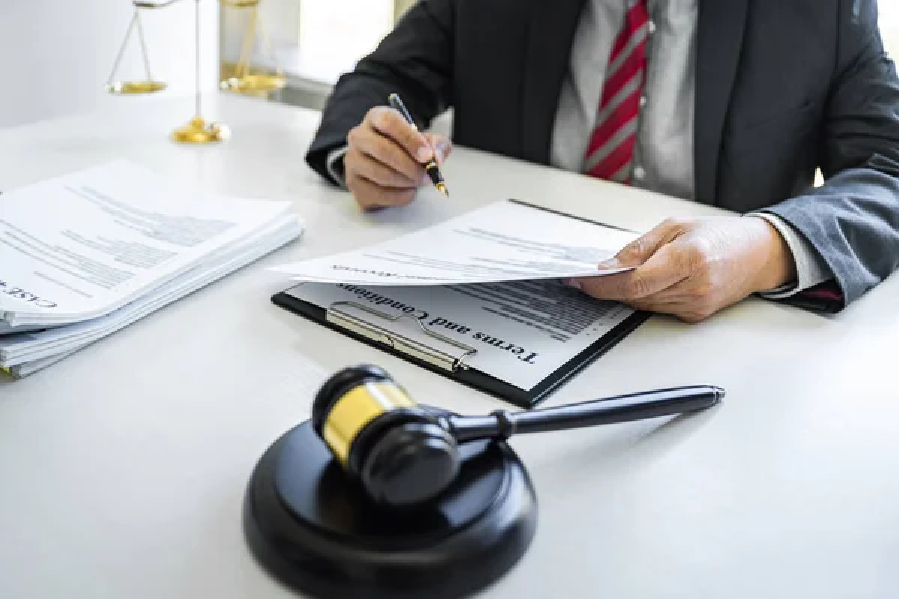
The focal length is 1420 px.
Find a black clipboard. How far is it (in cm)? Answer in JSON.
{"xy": [457, 360], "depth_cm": 96.8}
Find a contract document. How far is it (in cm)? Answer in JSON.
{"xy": [477, 252], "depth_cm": 110.4}
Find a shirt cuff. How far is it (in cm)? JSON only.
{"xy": [802, 259], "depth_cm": 111.2}
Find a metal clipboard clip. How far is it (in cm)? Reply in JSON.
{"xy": [399, 337], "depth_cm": 99.5}
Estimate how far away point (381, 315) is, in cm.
102.3
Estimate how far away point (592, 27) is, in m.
1.490
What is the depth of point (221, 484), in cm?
85.4
